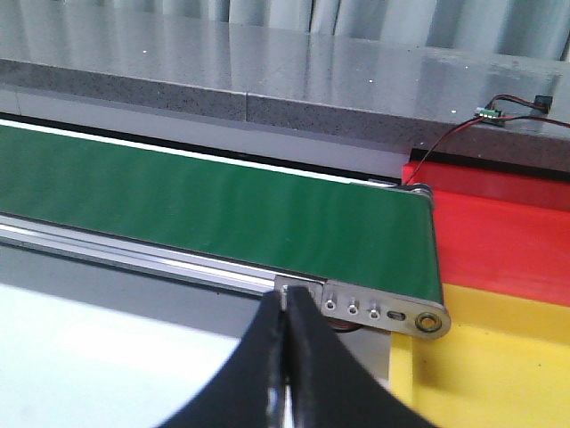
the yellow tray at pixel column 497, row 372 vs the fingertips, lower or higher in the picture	Lower.
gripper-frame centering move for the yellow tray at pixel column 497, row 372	15.2 cm to the right, 15.6 cm down.
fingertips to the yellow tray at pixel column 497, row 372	27.1 cm.
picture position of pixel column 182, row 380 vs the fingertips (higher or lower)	Lower.
